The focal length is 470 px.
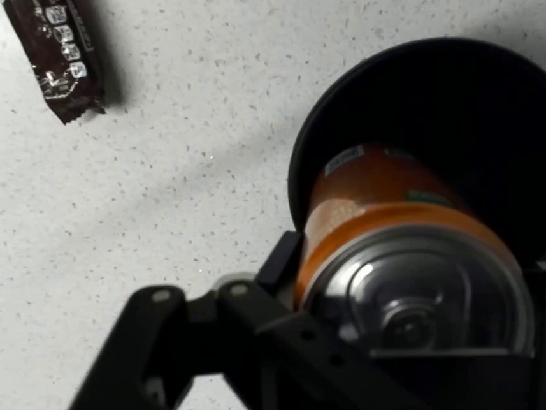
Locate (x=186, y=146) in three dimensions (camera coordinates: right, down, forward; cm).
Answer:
(-4.8, -3.2, 26.1)

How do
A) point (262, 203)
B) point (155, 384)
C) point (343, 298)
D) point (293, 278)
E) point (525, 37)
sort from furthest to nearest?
point (262, 203), point (525, 37), point (293, 278), point (343, 298), point (155, 384)

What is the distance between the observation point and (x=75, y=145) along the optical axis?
26.9cm

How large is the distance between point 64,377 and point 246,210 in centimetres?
19.1

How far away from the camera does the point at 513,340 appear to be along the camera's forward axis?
0.382ft

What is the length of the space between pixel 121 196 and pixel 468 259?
215mm

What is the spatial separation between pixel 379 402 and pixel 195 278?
23.1cm

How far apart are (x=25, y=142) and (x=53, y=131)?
0.062 feet

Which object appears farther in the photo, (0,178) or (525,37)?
(0,178)

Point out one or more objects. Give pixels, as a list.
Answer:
- can (376, 177)
- bowl (477, 95)

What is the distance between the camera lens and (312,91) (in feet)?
0.791

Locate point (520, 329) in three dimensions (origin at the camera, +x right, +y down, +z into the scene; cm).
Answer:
(6.3, 3.2, 11.6)

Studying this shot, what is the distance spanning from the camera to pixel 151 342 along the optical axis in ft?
0.331

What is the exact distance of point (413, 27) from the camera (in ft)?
0.734

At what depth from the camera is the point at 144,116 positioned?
257 millimetres

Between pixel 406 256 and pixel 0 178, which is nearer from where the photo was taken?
pixel 406 256

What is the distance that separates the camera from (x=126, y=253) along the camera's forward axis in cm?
29.3

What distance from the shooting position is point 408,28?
0.224 meters
